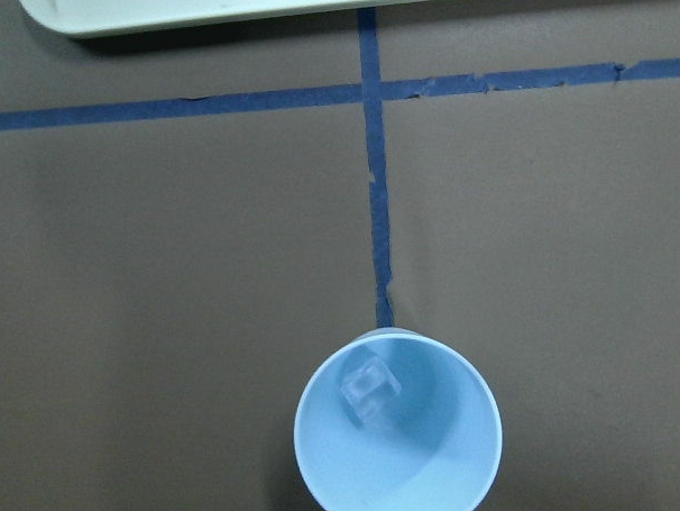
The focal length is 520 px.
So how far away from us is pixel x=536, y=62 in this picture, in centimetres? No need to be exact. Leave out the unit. 27
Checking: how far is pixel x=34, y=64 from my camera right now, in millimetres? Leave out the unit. 282
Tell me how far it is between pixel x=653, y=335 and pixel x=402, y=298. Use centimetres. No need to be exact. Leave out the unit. 13
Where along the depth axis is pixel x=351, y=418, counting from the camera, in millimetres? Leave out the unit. 260
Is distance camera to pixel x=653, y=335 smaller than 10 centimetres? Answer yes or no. No
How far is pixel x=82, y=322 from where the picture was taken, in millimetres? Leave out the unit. 284
